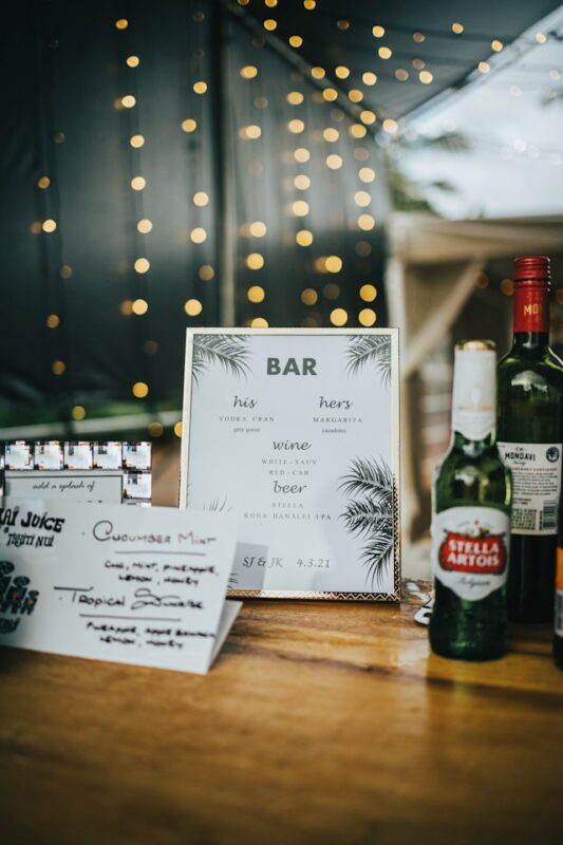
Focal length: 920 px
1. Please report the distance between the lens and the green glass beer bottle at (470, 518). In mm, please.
659mm
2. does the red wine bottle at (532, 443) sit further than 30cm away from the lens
yes
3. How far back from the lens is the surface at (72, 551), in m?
0.717m
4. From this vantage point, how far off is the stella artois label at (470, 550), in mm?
659mm
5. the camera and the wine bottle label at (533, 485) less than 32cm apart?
no
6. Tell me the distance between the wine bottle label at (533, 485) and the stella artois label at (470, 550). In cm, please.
11.5cm
